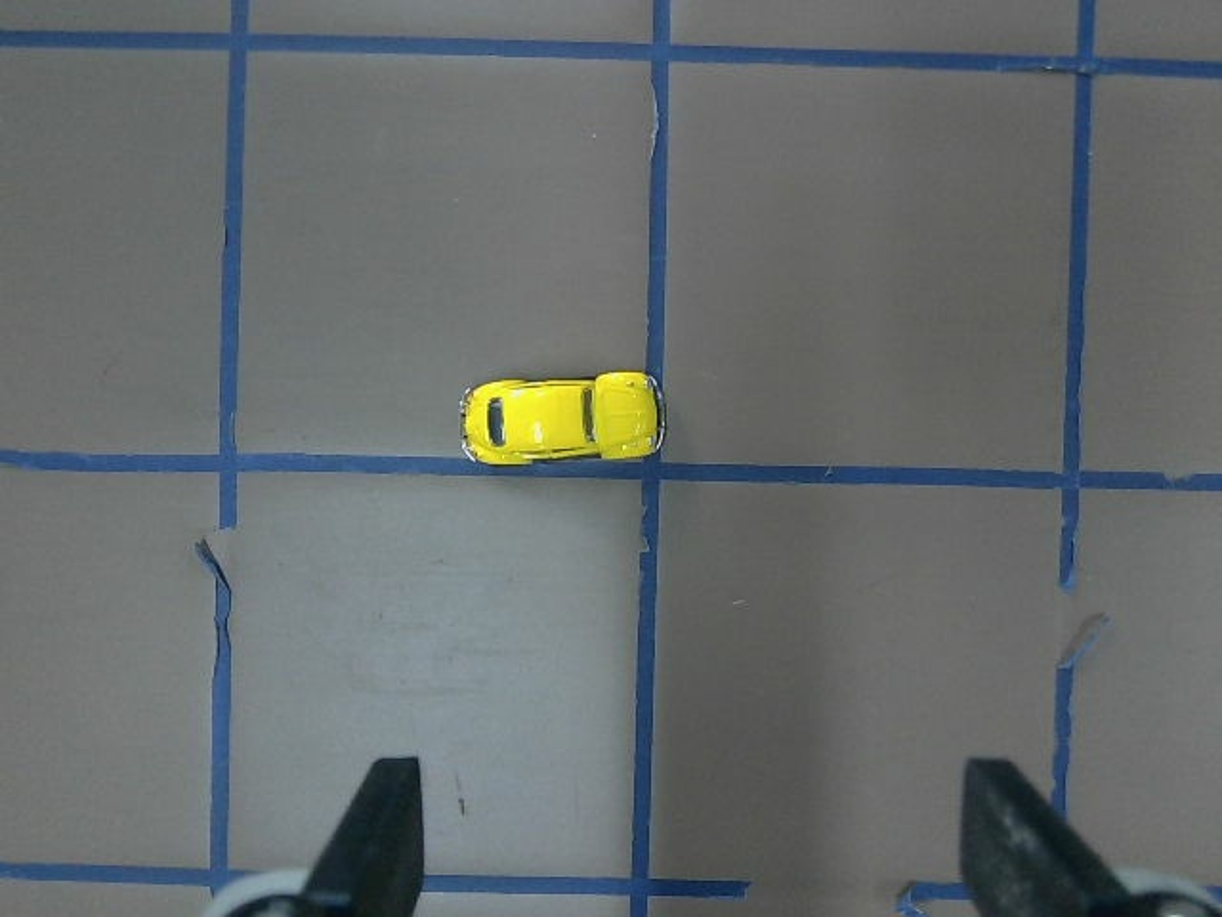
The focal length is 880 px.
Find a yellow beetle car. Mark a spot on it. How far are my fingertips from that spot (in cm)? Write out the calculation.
Where the fingertips would meet: pixel (684, 778), depth ≈ 16.0 cm
Yellow beetle car: pixel (520, 421), depth ≈ 46.9 cm
Forward = object depth − fingertip depth = 46.9 − 16.0 = 30.9 cm
Right of the fingertips ≈ -6.4 cm
Down from the fingertips ≈ -7.7 cm
Distance = √(forward² + right² + down²) = √(30.9² + (-6.4)² + (-7.7)²) = 32.5 cm
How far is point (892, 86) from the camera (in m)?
0.50
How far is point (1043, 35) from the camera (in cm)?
50.5
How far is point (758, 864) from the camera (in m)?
0.51
